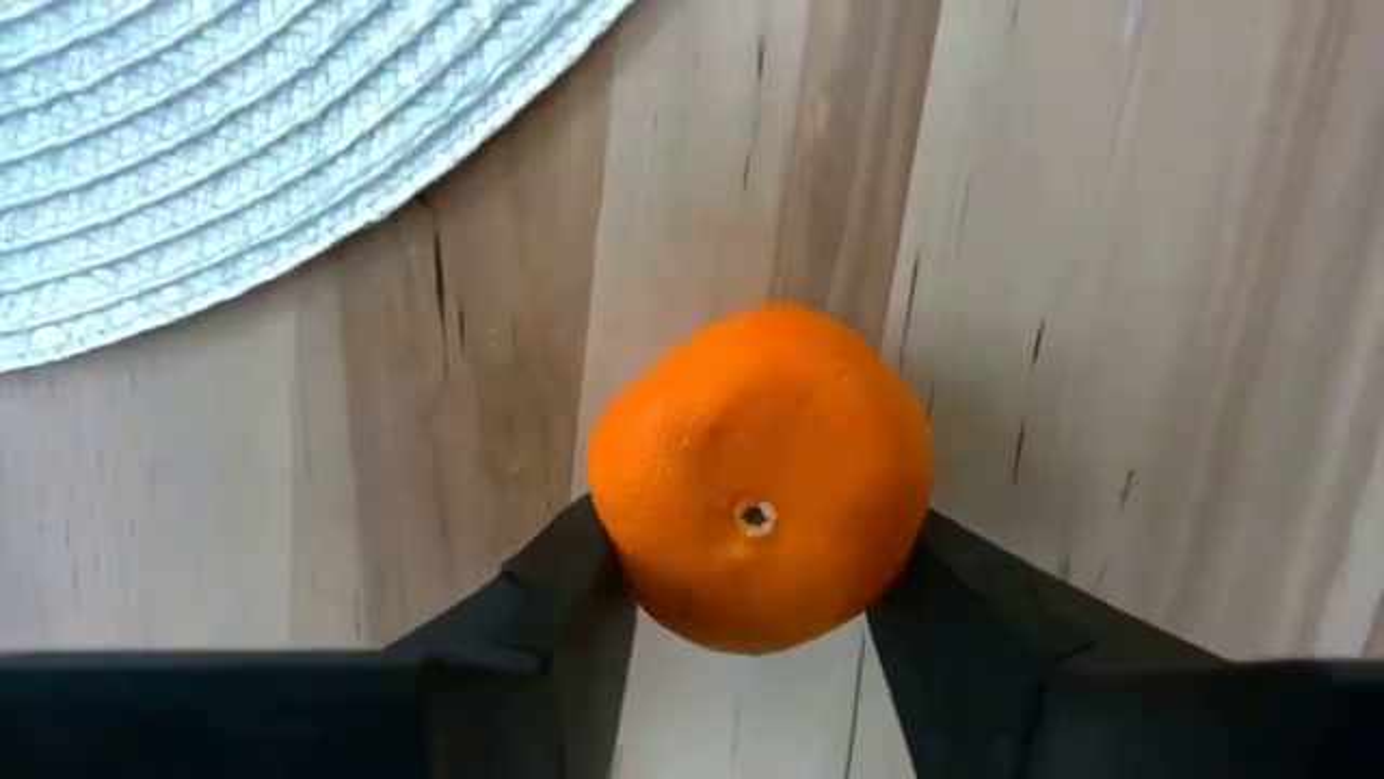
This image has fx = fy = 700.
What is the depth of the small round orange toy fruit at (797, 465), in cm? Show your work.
True span ≈ 4.0 cm
Opposite edges: (614, 544), (924, 411)
Span in pixels = √((924 − 614)² + (544 − 411)²) = 337 px
Distance from the camera = focal length × true span / span in pixels = 700 × 4.0 / 337 = 8.3 cm
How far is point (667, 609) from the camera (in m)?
0.084
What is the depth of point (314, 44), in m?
0.095
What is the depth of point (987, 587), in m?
0.072
